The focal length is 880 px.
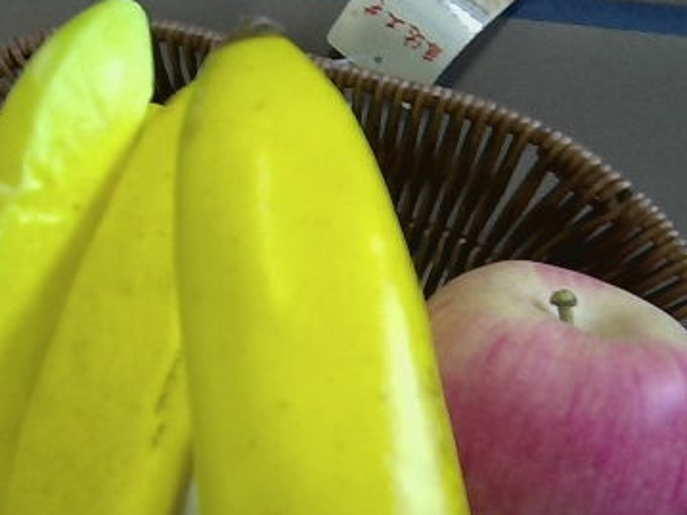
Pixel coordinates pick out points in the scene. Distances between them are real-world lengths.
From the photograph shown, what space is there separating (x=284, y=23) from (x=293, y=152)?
217 mm

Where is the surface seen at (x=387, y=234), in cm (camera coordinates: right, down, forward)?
(0.6, -0.3, 12.7)

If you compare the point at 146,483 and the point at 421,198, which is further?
the point at 421,198

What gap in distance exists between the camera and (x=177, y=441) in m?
0.204

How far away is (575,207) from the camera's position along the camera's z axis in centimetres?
26.5

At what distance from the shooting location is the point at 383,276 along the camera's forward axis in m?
0.121

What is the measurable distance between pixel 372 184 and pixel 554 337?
100 mm

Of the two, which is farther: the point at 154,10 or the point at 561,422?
the point at 154,10

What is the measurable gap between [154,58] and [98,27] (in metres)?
0.064

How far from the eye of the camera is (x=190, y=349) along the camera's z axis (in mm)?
123

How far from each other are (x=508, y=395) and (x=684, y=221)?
12.0 cm

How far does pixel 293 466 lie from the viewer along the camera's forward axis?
0.359 feet

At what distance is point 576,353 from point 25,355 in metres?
0.134

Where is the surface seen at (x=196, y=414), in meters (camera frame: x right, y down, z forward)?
(-0.020, 0.022, 0.120)

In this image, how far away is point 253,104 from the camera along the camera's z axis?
0.131 metres

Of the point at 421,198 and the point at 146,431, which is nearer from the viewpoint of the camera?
the point at 146,431

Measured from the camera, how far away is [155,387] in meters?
0.203

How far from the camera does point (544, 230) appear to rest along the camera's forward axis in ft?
0.910

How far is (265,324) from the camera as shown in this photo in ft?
0.379

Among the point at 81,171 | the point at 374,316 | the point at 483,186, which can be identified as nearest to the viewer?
the point at 374,316

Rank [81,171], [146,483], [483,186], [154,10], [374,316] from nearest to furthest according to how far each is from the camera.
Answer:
[374,316]
[146,483]
[81,171]
[483,186]
[154,10]

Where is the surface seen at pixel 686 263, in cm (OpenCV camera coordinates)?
(9.3, 0.2, 24.8)

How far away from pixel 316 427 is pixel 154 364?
103mm
